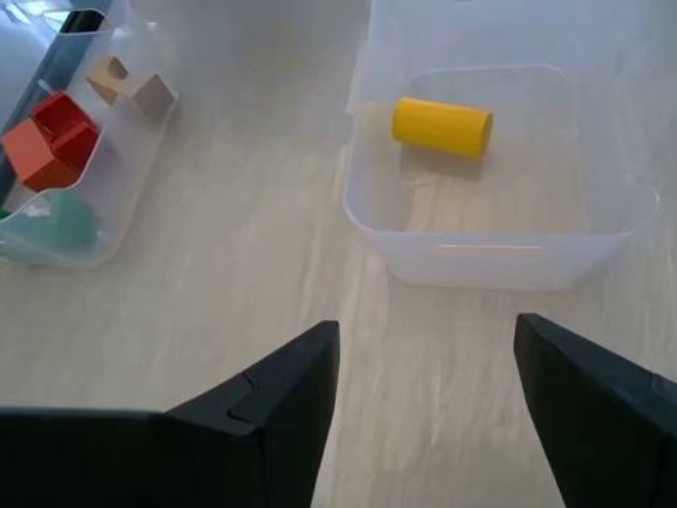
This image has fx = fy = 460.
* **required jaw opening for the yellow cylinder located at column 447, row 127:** 1.1 inches
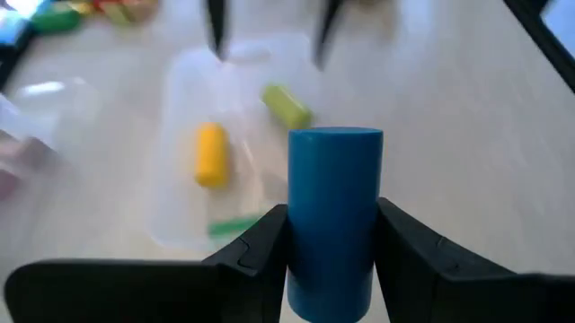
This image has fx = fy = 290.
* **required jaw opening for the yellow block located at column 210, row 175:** 1.2 inches
